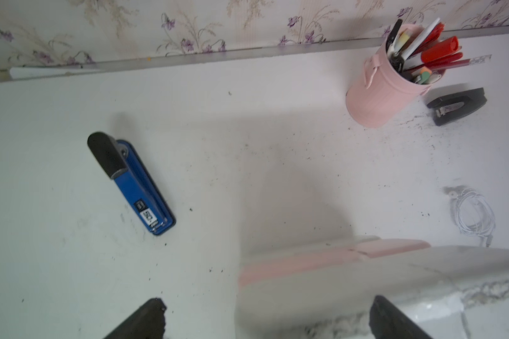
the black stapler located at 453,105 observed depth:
40 centimeters
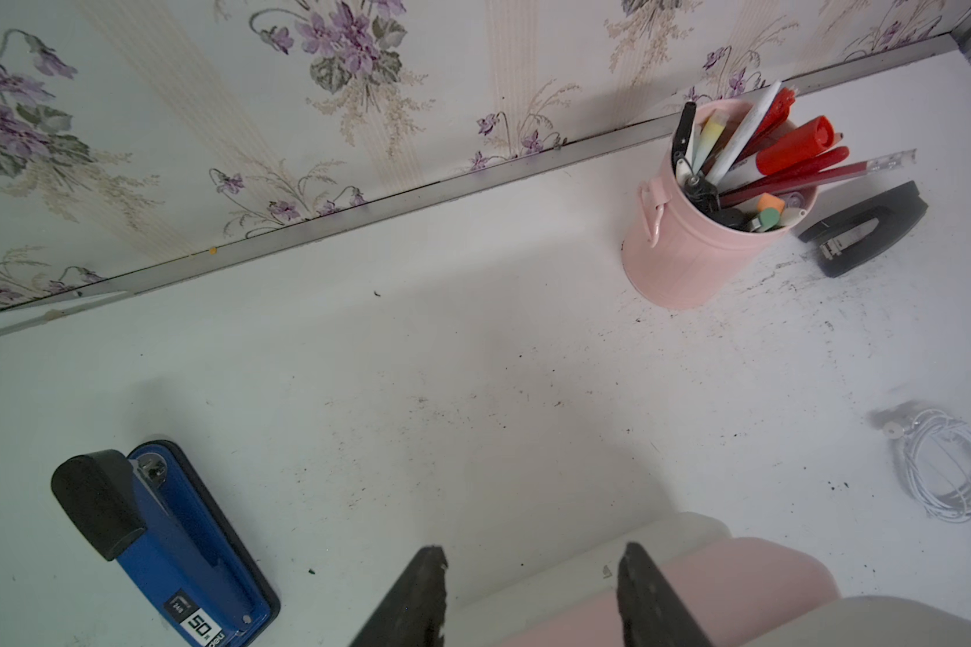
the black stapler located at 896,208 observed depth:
34 centimeters
